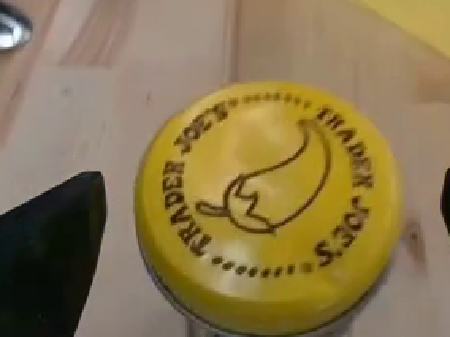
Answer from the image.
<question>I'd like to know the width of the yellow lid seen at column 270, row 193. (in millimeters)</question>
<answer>Roughly 46 millimeters.</answer>
